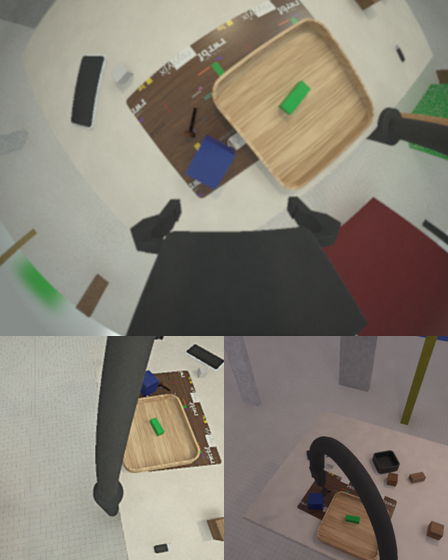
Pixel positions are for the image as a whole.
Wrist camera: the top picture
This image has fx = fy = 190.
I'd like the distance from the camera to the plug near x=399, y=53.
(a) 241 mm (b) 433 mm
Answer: a
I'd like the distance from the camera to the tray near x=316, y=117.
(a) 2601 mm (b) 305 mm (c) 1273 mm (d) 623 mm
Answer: b
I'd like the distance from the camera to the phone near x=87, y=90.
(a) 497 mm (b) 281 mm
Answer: b
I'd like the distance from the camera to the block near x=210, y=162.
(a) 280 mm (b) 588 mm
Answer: a
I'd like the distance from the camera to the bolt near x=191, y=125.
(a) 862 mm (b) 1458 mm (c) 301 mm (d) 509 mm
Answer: c
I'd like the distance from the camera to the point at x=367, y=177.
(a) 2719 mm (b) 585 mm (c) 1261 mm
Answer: c
